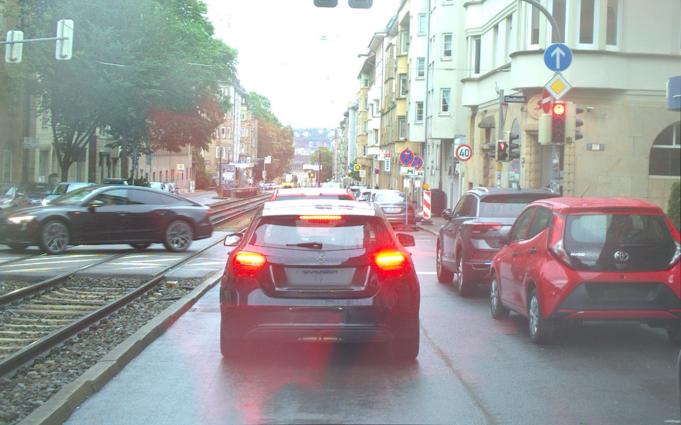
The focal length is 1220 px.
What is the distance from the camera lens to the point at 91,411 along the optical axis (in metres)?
8.40

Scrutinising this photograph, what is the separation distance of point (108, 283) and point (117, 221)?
6.10 m

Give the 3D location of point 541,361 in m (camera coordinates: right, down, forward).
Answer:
(1.87, 1.40, 11.21)

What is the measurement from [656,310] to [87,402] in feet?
19.1

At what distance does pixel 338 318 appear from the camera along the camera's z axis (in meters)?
10.3

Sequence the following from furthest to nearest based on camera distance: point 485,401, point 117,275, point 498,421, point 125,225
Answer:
point 125,225 > point 117,275 > point 485,401 > point 498,421

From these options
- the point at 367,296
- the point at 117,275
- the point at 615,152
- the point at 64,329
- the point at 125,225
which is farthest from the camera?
the point at 615,152

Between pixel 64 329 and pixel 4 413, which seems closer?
pixel 4 413

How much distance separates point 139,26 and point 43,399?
174ft

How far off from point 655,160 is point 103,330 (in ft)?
87.6

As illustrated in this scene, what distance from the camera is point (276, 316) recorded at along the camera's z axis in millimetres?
10368

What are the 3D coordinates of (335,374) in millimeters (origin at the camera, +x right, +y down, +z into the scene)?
(-23, 1408, 10341)

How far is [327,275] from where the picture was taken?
10.4 metres

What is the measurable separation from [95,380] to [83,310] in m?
6.89

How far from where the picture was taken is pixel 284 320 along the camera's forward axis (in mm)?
10285

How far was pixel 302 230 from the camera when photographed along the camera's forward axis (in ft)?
34.4

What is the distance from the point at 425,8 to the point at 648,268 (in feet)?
213

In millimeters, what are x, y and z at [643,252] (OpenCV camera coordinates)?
(2939, 423, 11702)

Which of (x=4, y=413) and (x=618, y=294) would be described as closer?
(x=4, y=413)

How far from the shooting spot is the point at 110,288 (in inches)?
754

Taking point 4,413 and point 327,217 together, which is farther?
point 327,217

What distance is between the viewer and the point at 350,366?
408 inches

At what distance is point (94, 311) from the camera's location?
51.1 feet
